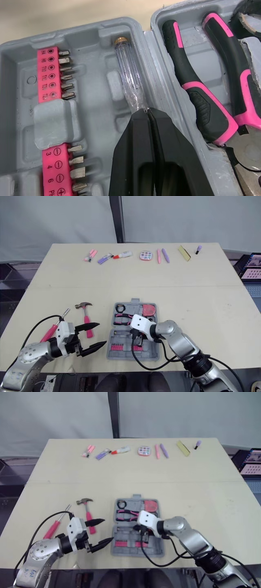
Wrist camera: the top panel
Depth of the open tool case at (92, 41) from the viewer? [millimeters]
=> 136 mm from the camera.
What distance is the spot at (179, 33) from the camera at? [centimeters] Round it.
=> It's about 13 cm away.
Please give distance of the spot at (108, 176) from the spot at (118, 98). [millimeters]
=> ~52 mm
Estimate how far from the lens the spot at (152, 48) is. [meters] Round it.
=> 0.13 m from the camera.
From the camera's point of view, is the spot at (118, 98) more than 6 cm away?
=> yes
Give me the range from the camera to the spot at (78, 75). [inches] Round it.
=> Depth: 5 in.
